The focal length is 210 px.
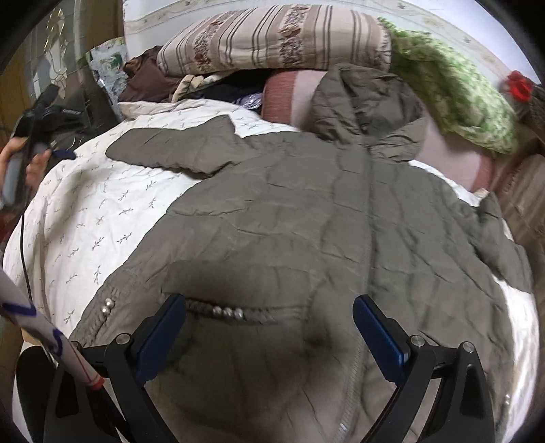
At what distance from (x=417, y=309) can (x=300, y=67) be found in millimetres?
631

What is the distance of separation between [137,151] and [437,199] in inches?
25.37

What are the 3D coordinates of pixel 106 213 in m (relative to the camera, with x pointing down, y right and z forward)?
(-0.036, -0.272, 0.270)

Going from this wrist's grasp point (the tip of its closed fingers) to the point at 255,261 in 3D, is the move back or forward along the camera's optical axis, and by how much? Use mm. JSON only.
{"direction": "forward", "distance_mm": 67}

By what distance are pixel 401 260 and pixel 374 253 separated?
0.04 m

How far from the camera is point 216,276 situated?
0.602 feet

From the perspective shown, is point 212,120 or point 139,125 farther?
point 139,125

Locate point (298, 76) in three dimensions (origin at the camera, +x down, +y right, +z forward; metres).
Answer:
(-0.447, 0.082, 0.464)

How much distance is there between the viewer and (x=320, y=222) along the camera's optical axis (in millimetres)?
241

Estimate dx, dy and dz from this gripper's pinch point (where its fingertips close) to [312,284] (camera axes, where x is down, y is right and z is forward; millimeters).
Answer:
(8, 37, 53)

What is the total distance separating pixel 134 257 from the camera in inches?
7.85

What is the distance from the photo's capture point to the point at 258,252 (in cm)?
20.3

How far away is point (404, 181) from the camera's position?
1.082ft

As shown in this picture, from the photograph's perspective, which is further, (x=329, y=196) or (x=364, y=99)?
(x=364, y=99)

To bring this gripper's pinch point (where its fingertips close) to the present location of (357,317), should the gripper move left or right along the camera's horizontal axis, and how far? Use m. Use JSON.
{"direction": "right", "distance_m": 0.046}

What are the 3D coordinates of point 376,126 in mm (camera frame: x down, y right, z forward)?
(-268, 264, 418)

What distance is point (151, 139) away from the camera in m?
0.41

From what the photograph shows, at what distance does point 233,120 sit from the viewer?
0.52m

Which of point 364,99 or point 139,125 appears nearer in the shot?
point 364,99

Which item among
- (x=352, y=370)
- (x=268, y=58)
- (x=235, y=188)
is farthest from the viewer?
(x=268, y=58)

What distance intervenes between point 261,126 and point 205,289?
0.45m

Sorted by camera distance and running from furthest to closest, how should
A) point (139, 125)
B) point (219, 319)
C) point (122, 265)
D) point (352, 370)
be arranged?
1. point (139, 125)
2. point (122, 265)
3. point (219, 319)
4. point (352, 370)

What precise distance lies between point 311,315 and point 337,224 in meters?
0.12

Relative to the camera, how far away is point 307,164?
13.06 inches

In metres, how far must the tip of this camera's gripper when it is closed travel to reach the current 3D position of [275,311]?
0.04

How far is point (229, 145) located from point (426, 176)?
0.41 m

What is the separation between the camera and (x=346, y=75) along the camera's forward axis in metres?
0.35
